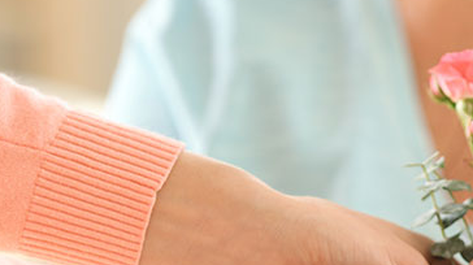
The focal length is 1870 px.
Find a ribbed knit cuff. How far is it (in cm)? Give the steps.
Location: (96, 194)
Endpoints: (56, 261), (134, 129)
Apparent size = √((134 − 56)² + (261 − 129)²) = 153 px
Real size ≈ 7.5 cm
Depth = focal length × real size ÷ apparent size = 1870 × 7.5 ÷ 153 = 91.7 cm
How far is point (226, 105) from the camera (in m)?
1.226
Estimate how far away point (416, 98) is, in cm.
121.4
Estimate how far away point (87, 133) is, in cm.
91.2
